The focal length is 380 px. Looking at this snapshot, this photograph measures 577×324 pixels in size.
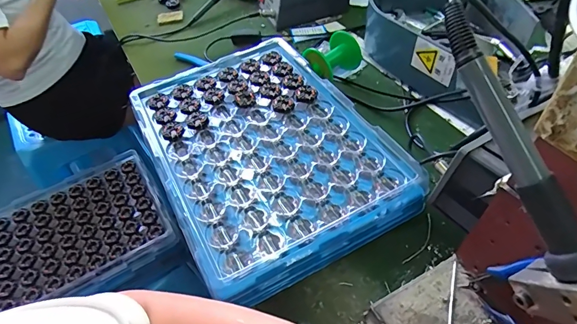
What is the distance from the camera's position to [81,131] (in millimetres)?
1053

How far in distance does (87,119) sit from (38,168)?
1.271ft

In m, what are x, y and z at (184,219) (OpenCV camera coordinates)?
(-0.117, 0.065, 0.421)

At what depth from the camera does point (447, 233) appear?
1.462 ft

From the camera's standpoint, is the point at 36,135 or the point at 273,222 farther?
the point at 36,135

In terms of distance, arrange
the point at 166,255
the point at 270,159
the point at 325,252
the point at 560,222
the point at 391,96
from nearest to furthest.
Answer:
the point at 560,222 → the point at 325,252 → the point at 270,159 → the point at 391,96 → the point at 166,255

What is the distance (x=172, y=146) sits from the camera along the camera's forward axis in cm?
52.2

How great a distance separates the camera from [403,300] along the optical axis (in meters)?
0.349

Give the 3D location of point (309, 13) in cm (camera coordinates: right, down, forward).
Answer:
(4.2, -30.3, 77.6)

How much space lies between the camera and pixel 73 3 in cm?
92.7

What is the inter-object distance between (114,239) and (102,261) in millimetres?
49

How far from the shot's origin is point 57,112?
98.8cm

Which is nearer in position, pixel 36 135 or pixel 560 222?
pixel 560 222

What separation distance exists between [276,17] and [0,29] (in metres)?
0.554

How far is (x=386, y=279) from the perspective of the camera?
1.365 ft

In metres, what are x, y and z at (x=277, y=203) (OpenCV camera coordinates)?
(-0.013, 0.050, 0.454)

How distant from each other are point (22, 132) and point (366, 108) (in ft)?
3.307

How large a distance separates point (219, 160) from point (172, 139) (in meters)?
0.077

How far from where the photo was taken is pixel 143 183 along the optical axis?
0.804 meters

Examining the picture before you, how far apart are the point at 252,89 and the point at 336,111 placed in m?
0.137

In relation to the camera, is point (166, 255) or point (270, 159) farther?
point (166, 255)

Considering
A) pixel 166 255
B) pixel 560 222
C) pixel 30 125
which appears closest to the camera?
pixel 560 222

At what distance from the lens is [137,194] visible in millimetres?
779
